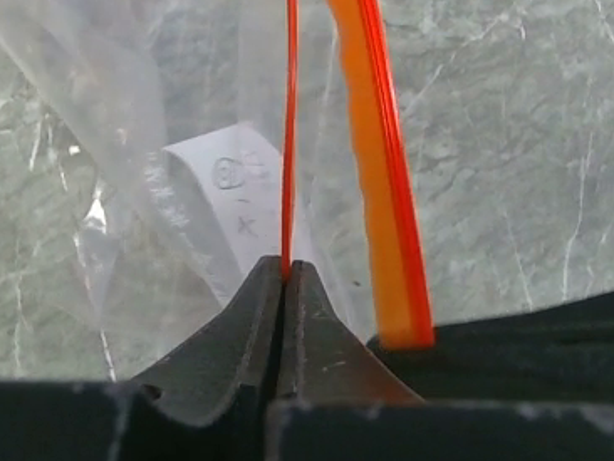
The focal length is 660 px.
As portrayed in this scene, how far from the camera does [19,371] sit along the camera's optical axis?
32.5 cm

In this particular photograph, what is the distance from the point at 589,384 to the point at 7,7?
31.5cm

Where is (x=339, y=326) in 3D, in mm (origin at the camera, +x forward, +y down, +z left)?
(103, 15, -5)

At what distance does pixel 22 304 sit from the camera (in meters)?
0.326

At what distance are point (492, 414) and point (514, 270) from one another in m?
0.458

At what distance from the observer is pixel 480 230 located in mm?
456

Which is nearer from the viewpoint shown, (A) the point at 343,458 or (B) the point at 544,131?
(A) the point at 343,458

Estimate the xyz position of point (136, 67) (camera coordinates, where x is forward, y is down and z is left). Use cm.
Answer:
(35.1, -8.8, 9.2)

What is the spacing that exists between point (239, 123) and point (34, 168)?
0.371 feet

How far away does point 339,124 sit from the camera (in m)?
0.406

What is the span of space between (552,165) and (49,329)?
1.194 feet

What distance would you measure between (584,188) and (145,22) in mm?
349

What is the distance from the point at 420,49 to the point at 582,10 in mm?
168

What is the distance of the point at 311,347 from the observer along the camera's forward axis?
0.305ft

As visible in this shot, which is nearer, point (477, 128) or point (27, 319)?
point (27, 319)

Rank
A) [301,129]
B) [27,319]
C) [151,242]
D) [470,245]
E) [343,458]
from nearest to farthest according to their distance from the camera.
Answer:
[343,458] < [27,319] < [151,242] < [301,129] < [470,245]

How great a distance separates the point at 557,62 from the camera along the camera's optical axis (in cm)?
49.3

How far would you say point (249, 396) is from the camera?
0.075m

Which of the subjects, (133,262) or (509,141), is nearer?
(133,262)

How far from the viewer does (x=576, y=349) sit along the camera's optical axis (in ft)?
0.442

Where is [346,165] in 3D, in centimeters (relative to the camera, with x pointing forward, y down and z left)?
(40.8, -4.1, -2.5)

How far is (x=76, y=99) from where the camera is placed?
337 millimetres

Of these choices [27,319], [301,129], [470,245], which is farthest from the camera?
[470,245]
